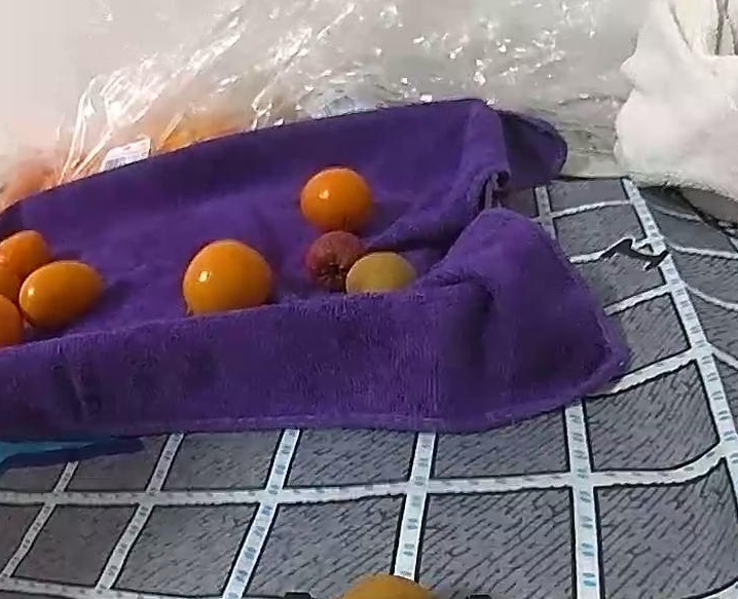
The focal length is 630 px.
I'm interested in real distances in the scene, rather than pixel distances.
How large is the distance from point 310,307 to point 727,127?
18.4 cm

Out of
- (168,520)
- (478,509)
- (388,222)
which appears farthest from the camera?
(388,222)

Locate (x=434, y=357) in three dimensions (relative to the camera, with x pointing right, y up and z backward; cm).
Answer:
(1.8, -1.6, -17.4)

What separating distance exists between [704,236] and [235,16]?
1.245 ft

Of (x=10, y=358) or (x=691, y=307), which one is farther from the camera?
(x=10, y=358)

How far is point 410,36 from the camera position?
1.382 feet

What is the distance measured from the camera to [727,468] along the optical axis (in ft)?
0.433

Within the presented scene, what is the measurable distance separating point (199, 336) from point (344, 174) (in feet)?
0.405

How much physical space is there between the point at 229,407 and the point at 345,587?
3.09 inches

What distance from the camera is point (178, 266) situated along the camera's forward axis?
0.309m

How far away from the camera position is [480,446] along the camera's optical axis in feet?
0.559

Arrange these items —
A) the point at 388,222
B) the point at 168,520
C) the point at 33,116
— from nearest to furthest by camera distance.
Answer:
the point at 168,520 < the point at 388,222 < the point at 33,116

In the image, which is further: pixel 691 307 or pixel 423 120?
pixel 423 120

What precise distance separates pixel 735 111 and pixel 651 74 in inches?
2.61

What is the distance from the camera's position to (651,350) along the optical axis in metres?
0.182

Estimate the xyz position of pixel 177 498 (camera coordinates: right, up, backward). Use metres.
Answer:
(-0.059, -0.058, -0.179)

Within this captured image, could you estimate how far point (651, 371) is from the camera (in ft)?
0.573

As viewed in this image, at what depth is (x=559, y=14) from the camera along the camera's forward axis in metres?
0.390

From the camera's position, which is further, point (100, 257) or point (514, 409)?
point (100, 257)

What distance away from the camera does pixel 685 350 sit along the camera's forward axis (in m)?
0.172

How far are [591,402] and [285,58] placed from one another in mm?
374

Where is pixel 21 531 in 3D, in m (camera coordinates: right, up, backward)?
(-0.119, -0.072, -0.181)

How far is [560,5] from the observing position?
38.8cm
